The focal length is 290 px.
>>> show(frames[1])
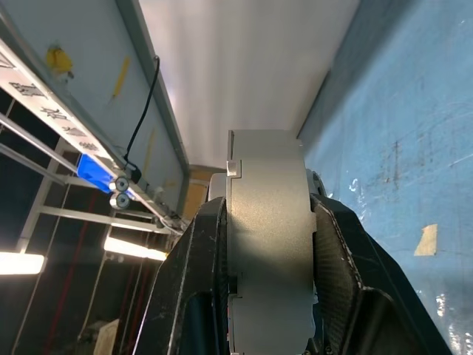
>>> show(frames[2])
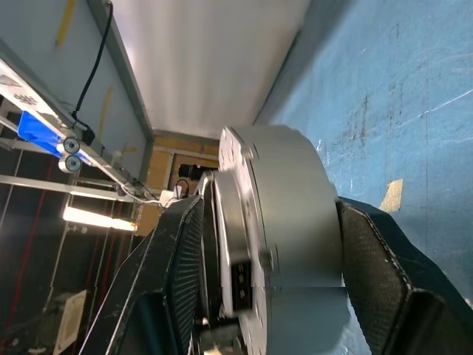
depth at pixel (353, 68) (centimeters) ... 35.3
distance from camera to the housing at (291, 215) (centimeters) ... 8.4
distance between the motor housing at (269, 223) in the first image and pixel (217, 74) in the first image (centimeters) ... 79.3
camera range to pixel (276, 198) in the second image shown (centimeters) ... 8.6
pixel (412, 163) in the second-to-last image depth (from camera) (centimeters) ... 28.4
